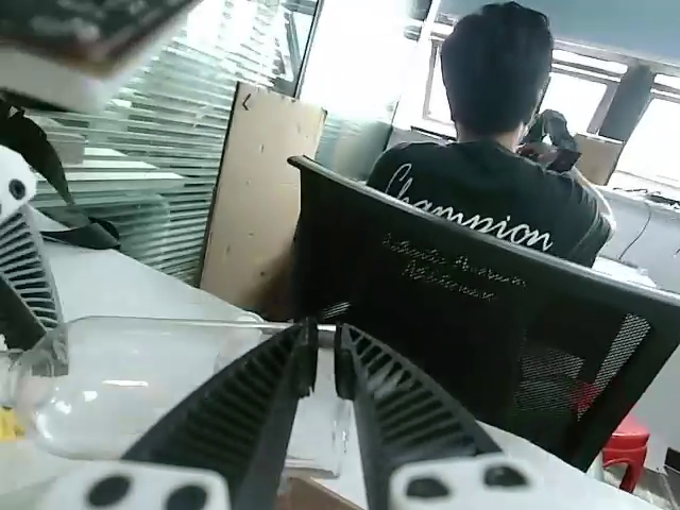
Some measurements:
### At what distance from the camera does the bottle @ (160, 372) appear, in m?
approx. 0.136 m

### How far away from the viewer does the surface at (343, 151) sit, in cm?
approx. 182.9 cm

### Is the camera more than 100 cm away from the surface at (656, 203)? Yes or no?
yes

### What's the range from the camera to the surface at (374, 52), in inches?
approx. 69.1 in

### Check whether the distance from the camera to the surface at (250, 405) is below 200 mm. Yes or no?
yes

